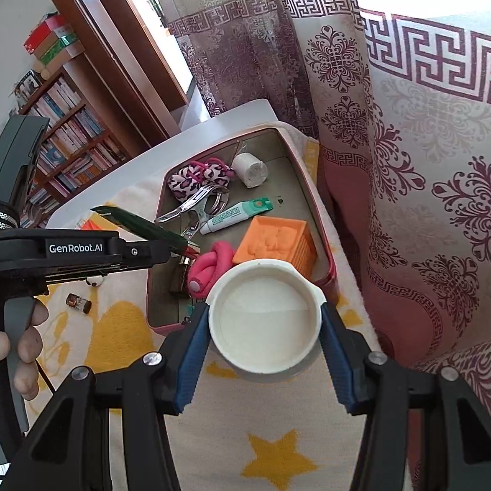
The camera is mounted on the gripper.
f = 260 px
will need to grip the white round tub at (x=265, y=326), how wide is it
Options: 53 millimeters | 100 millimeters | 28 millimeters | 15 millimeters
53 millimeters
